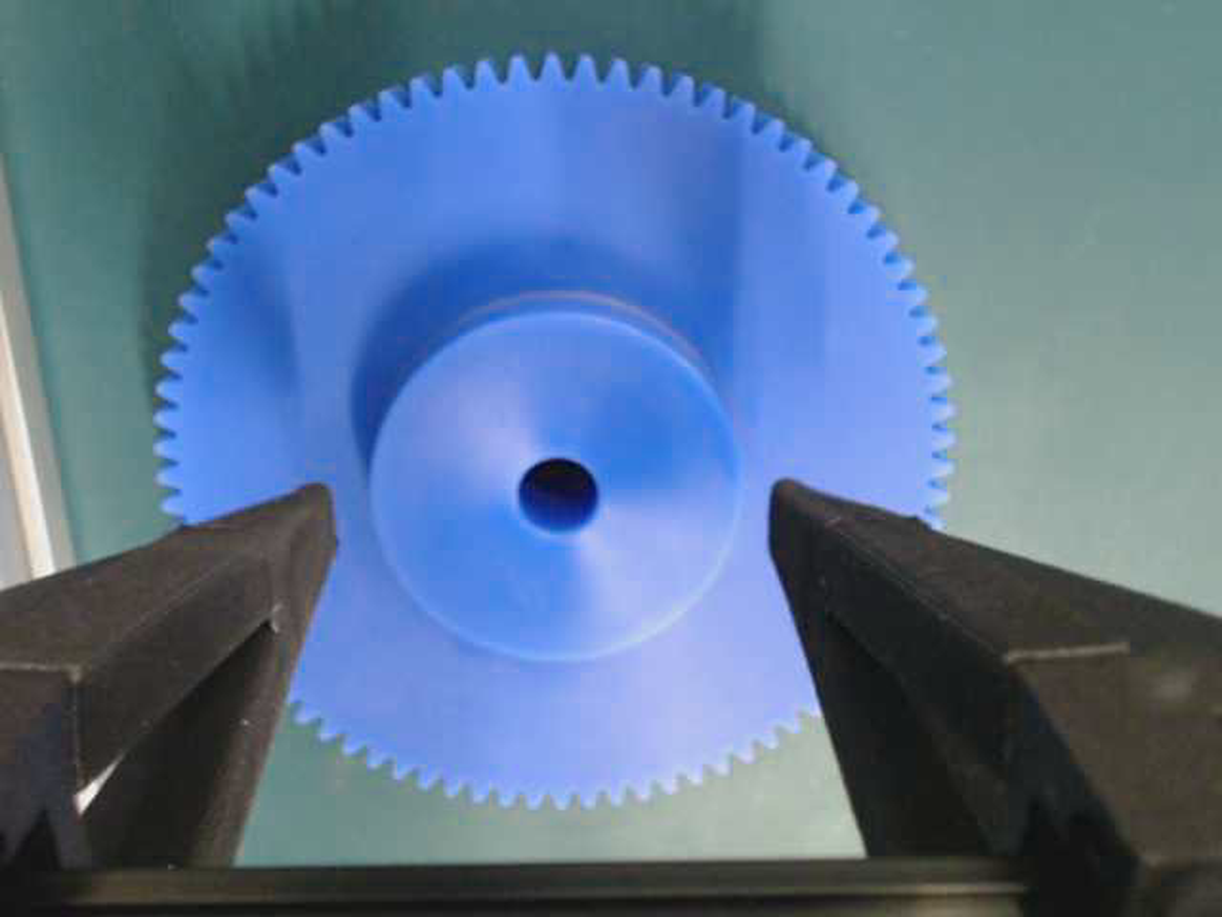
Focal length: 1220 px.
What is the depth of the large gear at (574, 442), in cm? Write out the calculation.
Actual size ≈ 12.6 cm
Edge pixels: (359, 103), (768, 746)
Size in pixels = √((768 − 359)² + (746 − 103)²) = 762 px
Depth = focal length × actual size / size in pixels = 1220 × 12.6 / 762 = 20.2 cm
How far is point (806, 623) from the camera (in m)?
0.15
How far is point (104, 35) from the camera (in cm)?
18.4
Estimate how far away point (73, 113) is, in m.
0.19
